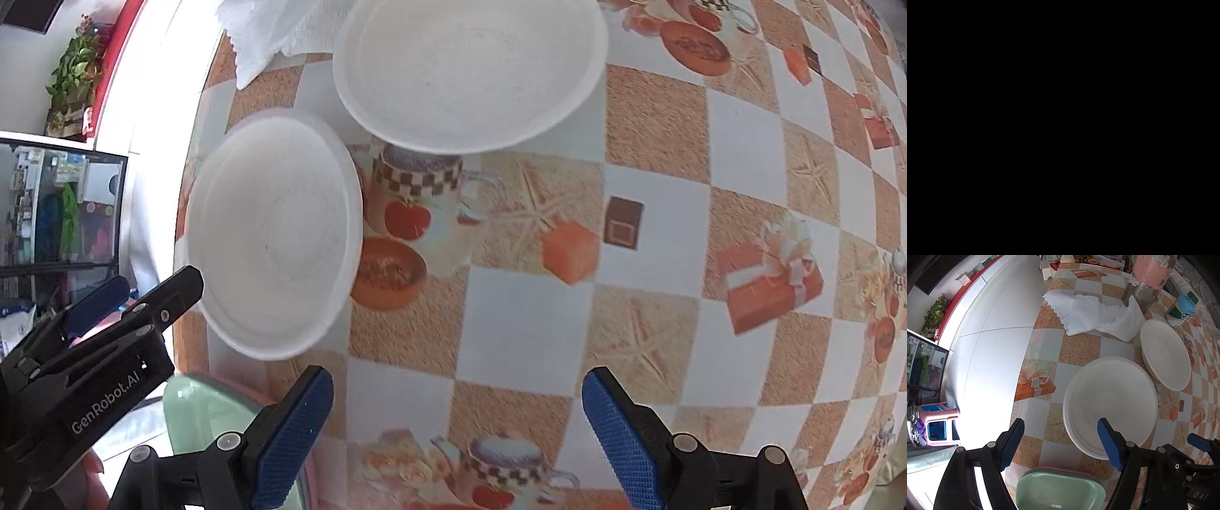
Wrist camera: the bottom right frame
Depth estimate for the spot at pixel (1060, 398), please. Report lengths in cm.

18.6 cm.

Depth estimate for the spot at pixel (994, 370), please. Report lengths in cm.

82.3 cm.

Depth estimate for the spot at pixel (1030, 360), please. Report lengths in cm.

19.7 cm.

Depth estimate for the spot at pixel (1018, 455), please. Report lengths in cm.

17.7 cm.

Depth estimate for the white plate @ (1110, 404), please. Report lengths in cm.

17.7 cm.

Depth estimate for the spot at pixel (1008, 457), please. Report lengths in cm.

7.1 cm.

